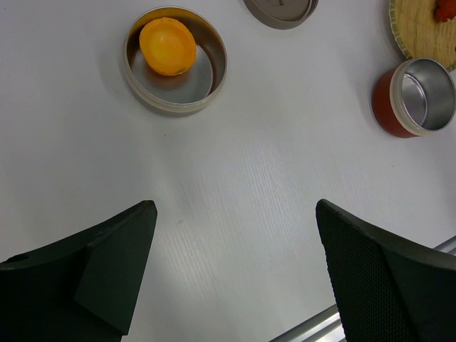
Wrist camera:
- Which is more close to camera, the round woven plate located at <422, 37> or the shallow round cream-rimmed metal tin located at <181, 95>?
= shallow round cream-rimmed metal tin
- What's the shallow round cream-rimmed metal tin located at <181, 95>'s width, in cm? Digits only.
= 11.4
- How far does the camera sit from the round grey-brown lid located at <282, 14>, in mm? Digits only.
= 389
